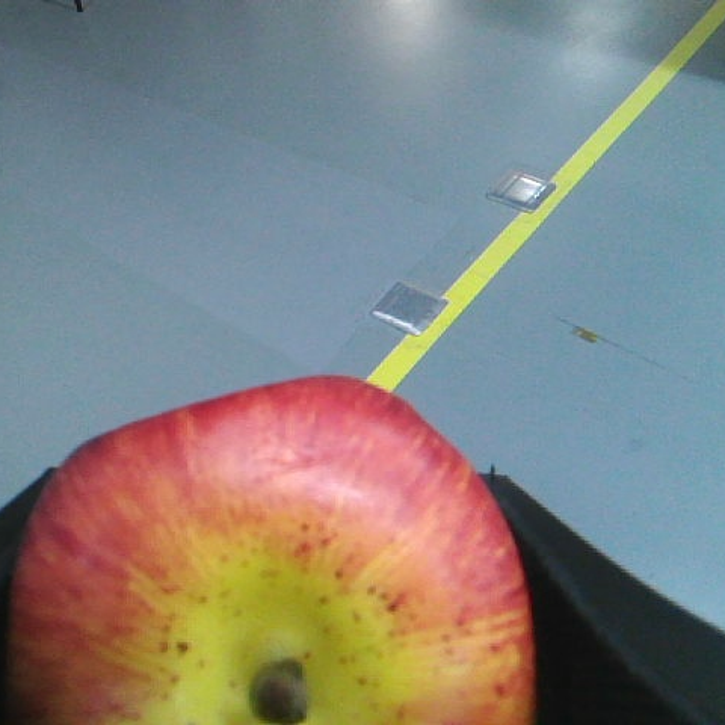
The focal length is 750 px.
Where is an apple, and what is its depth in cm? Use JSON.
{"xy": [280, 552], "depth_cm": 8.8}
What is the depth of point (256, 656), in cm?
8.8
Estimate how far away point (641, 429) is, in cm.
128.5
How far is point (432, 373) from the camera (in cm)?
142.1
